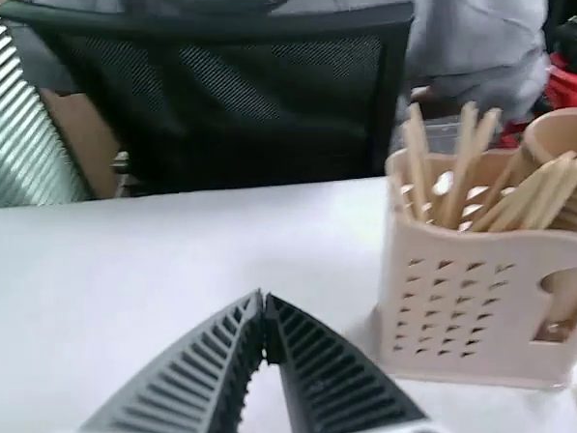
Which has the larger depth value, the point at (526,163) or the point at (275,263)?
=> That would be the point at (275,263).
The point at (560,329) is how far from the camera?
=> Maybe 29.9 cm.
What's the camera depth reading for the point at (14,379)?
=> It's roughly 36.5 cm from the lens.
Can you estimate how far the point at (158,201) is from the point at (339,396)?
=> About 48.4 cm.
Depth to the point at (158,201), please.
=> It's 54.0 cm away.
camera distance: the point at (21,239) less than the point at (339,396)? Reply YES or NO.
=> NO
Give me the direct distance from the point at (14,379) to the point at (526,163).
=> roughly 41.8 cm
